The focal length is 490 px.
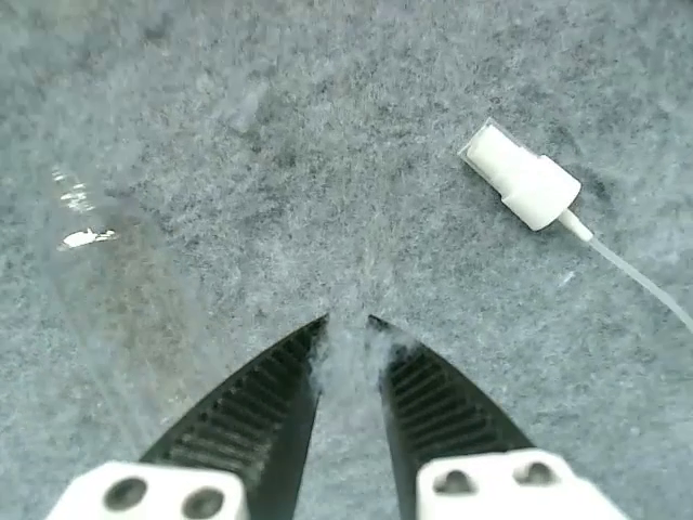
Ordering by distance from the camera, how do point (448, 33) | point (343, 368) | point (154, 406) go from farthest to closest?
point (154, 406)
point (448, 33)
point (343, 368)

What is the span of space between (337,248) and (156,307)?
0.255ft

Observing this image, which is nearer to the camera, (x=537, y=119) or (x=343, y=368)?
(x=343, y=368)

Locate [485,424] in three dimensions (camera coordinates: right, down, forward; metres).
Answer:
(0.025, 0.030, 0.089)

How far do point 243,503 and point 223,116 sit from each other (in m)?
0.153

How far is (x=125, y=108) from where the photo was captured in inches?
7.49

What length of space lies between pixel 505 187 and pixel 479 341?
6.5cm

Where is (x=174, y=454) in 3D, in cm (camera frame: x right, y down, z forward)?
(-2.9, 3.3, 8.3)

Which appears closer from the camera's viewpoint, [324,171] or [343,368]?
[343,368]

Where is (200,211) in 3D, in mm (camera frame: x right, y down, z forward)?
(-58, -18, 195)

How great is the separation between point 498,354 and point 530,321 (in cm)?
1.9

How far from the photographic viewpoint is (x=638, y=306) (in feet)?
0.653

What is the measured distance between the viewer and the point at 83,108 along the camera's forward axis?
0.625 ft

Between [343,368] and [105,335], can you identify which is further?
[105,335]

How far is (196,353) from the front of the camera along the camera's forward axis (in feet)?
0.666

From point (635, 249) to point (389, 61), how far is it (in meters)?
0.122

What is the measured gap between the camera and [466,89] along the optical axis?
0.188m

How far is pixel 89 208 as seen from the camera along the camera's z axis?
0.640ft

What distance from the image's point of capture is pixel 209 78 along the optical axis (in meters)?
0.189

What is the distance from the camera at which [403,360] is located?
0.376 feet

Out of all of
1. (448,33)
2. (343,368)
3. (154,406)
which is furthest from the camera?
(154,406)

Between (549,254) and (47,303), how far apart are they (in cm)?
20.5

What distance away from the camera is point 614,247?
7.70 inches
